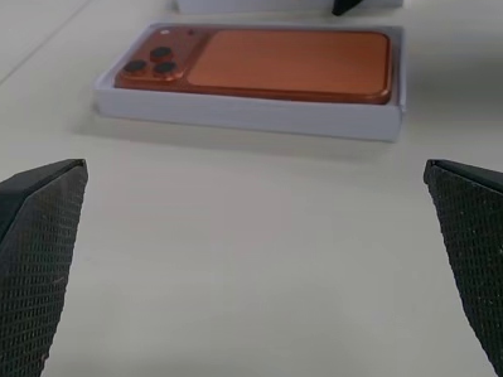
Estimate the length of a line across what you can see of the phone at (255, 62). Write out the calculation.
True size ≈ 15.4 cm
Edges: (128, 58), (392, 68)
Size in the image = √((392 − 128)² + (68 − 58)²) = 264 px
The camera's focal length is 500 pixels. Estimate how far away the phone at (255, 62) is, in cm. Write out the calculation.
Depth = focal length × true size / size in the image = 500 × 15.4 / 264 = 29.2 cm
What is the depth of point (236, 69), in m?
0.28
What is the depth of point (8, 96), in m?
0.33
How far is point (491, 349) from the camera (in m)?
0.08
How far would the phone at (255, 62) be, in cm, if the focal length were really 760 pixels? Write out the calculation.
Depth = focal length × true size / size in the image = 760 × 15.4 / 264 = 44.3 cm
